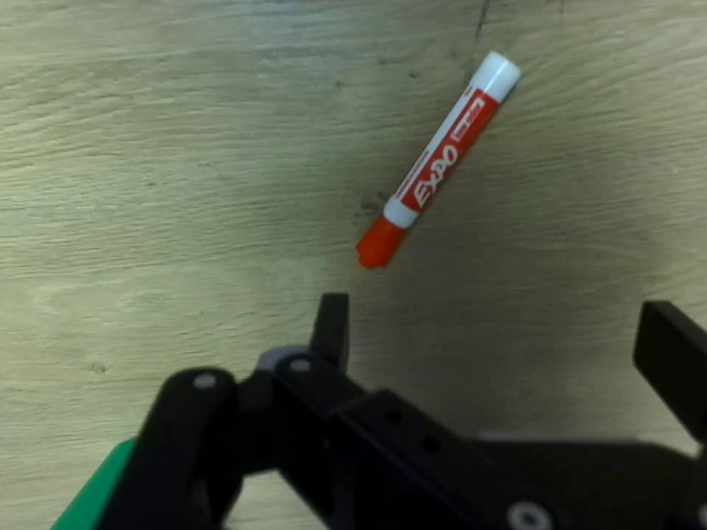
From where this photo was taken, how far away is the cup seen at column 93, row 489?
Approx. 29cm.

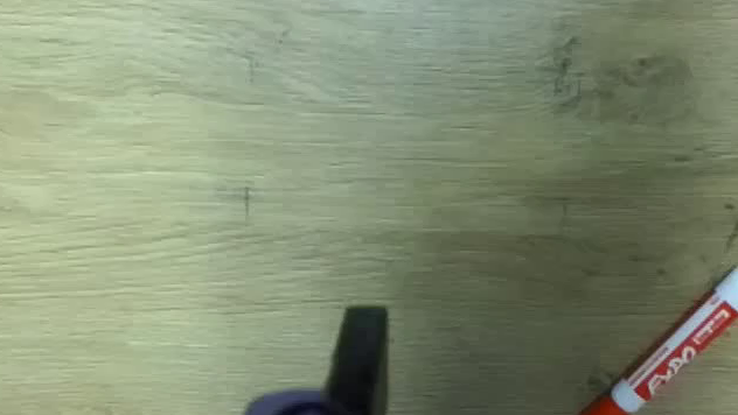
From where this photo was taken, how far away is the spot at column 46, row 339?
Approx. 44cm.

